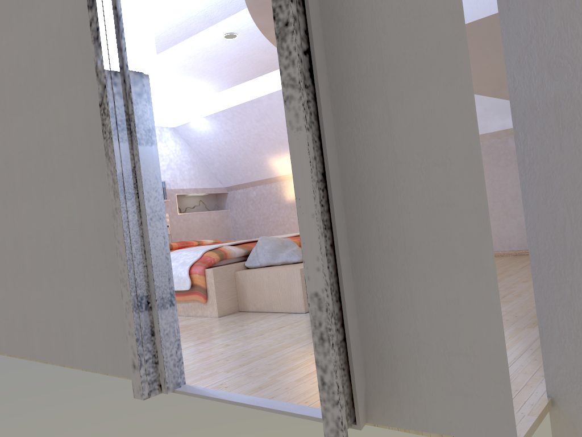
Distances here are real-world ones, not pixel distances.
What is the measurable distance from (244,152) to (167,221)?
1436mm

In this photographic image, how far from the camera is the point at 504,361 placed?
4.10 feet

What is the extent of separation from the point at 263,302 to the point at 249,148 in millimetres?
3713

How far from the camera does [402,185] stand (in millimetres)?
1396

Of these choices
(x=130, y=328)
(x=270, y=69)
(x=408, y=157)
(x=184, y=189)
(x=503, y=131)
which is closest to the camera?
(x=408, y=157)

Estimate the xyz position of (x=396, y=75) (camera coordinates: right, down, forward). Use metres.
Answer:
(0.29, -0.39, 1.38)

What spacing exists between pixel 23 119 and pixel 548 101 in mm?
2697

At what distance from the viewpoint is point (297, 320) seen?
10.5 ft

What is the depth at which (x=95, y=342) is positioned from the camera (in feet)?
8.33

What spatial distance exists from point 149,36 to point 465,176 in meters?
1.77

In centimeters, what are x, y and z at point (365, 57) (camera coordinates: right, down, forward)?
(21, -46, 144)

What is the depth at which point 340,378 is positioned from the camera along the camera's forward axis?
1.38m

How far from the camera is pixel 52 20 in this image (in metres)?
2.59

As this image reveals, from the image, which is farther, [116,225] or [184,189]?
[184,189]

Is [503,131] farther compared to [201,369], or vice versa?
[503,131]

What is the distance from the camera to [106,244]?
2405 millimetres

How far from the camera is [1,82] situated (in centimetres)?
305

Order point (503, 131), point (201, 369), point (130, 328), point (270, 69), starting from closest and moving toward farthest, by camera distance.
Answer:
point (130, 328), point (201, 369), point (503, 131), point (270, 69)

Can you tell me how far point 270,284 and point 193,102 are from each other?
3.91m

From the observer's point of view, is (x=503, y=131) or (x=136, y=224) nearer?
(x=136, y=224)

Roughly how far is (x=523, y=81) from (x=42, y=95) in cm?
238

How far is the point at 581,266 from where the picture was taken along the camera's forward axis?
144 centimetres

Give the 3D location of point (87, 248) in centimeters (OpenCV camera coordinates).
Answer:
(-102, 15, 252)
